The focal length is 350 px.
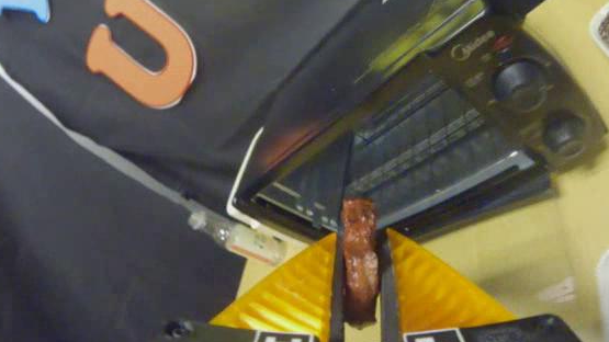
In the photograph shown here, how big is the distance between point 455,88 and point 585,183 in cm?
17.5

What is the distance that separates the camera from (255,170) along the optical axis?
0.376 meters

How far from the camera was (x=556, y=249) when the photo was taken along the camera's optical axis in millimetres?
244

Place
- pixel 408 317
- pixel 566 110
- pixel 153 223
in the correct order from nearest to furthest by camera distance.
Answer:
pixel 408 317 < pixel 566 110 < pixel 153 223

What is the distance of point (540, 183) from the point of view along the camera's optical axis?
10.45 inches

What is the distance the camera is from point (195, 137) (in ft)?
2.738

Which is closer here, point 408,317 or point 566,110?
point 408,317

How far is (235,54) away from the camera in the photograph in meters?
0.650

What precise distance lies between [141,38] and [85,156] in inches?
18.34

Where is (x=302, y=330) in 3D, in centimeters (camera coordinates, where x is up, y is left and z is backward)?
(-5.0, 0.3, -8.6)

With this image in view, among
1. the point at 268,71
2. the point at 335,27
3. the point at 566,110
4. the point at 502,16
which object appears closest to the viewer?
the point at 502,16

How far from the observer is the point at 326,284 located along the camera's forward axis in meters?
0.111

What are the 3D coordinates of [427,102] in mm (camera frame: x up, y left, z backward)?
(103, -165, -447)

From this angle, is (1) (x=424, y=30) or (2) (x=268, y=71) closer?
(1) (x=424, y=30)

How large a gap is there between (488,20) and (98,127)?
1.023 m

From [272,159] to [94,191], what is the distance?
0.771m

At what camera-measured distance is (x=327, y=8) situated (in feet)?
1.776

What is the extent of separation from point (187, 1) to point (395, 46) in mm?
530

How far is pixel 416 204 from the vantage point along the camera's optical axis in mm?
378

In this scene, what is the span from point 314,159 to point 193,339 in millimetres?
410

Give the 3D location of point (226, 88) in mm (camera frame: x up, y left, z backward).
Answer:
(191, 167, -712)

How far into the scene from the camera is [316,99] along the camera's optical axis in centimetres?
33.5

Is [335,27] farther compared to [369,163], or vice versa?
[335,27]
